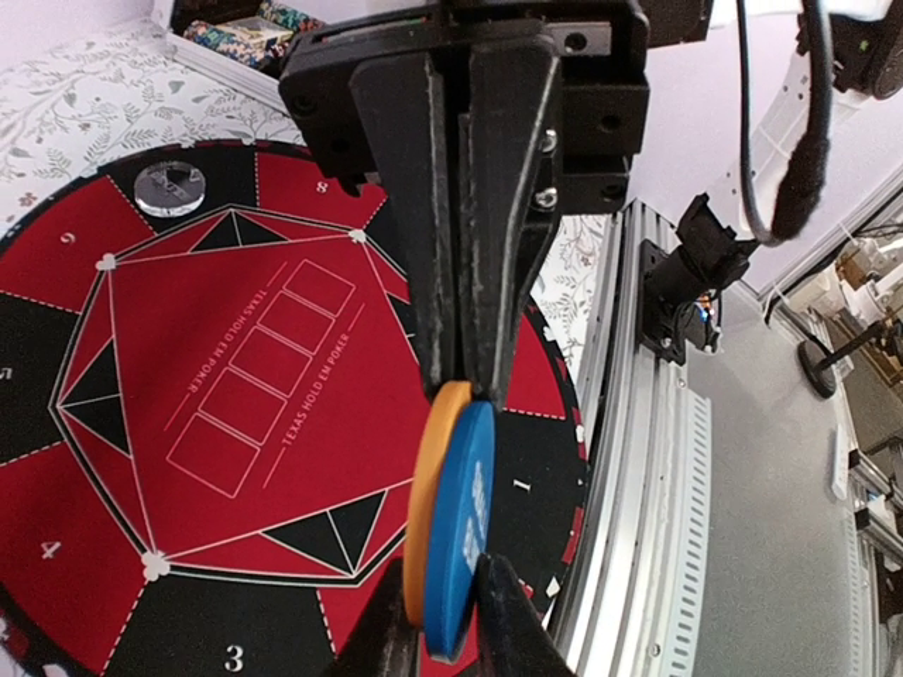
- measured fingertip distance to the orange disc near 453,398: 0.042 m.
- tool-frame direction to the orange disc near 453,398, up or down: Up.
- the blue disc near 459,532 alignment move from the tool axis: Right by 0.002 m, up by 0.031 m.
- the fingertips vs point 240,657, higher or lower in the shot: Higher.
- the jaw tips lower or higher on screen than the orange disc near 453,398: Lower.
